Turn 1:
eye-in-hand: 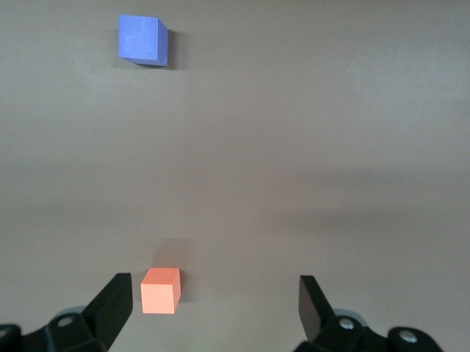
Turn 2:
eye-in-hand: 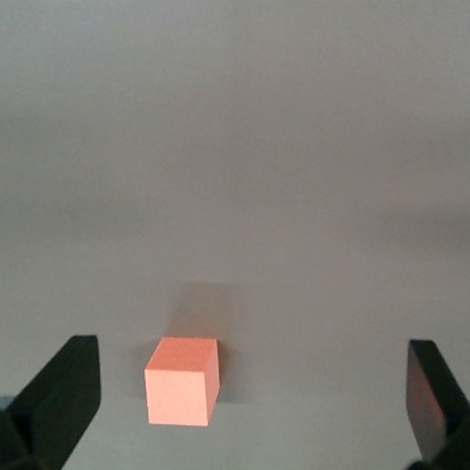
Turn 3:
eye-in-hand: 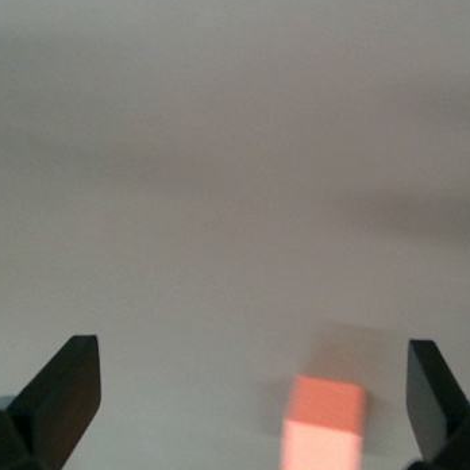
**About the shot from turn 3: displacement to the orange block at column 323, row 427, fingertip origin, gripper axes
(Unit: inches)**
Looks like 1.6 inches to the right, 7.9 inches down and 10.1 inches forward.

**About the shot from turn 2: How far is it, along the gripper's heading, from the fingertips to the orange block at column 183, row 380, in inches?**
The orange block at column 183, row 380: 12.9 inches.

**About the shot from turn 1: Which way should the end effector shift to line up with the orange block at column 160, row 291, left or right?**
For the orange block at column 160, row 291, it's left.

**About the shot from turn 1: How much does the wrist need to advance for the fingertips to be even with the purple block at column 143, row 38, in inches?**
Estimated 11.6 inches.

